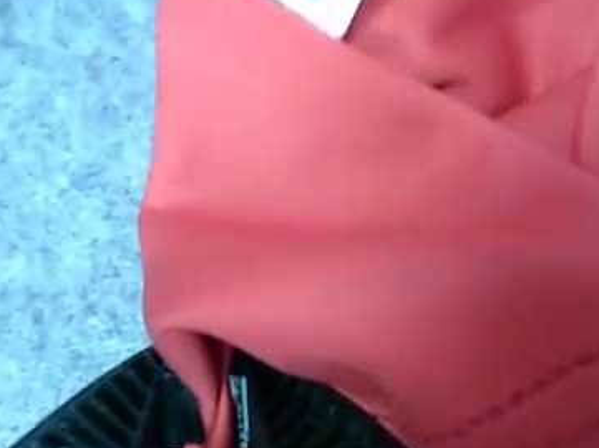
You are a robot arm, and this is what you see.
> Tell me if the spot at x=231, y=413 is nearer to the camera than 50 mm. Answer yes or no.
no
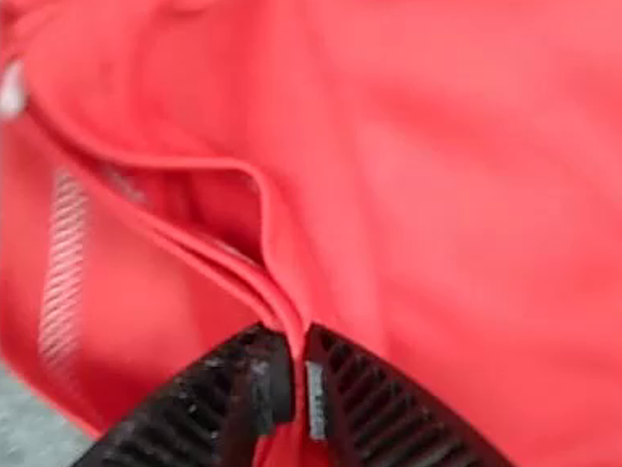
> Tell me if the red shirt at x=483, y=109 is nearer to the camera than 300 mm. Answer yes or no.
yes
